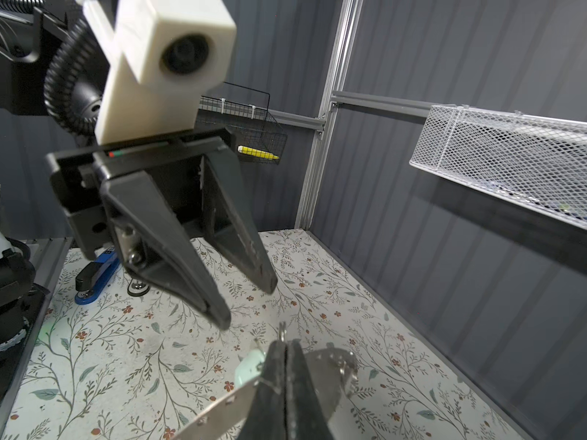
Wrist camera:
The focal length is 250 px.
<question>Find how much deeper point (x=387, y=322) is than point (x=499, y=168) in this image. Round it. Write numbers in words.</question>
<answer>Twenty-two centimetres</answer>
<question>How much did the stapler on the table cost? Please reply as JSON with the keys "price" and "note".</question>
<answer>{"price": null, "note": "A photo can't show what the stapler cost, so I can't tell."}</answer>
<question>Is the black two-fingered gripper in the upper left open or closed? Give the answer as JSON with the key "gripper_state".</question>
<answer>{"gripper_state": "open"}</answer>
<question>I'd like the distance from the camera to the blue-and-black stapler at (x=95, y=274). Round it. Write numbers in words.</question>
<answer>Forty-nine centimetres</answer>
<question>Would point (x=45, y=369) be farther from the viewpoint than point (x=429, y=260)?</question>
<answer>No</answer>
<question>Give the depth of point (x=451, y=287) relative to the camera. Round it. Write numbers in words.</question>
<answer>Fifty-seven centimetres</answer>
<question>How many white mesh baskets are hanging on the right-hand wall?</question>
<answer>Just one</answer>
